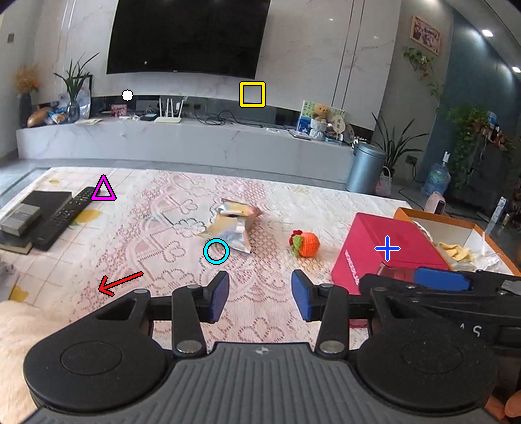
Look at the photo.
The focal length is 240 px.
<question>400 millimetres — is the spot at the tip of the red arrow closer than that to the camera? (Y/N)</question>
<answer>Y</answer>
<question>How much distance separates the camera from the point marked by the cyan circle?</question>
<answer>I'd say 382 millimetres.</answer>
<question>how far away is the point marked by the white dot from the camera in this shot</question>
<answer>That's 1575 millimetres.</answer>
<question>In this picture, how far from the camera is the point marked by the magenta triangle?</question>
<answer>Estimated at 480 millimetres.</answer>
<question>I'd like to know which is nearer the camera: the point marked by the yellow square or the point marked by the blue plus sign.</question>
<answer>The point marked by the blue plus sign is in front.</answer>
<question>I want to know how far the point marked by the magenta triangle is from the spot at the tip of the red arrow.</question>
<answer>Somewhere around 311 millimetres.</answer>
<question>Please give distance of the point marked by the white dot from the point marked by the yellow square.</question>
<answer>I'd say 1039 millimetres.</answer>
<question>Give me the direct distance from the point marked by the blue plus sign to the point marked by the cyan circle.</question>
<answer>~253 millimetres</answer>
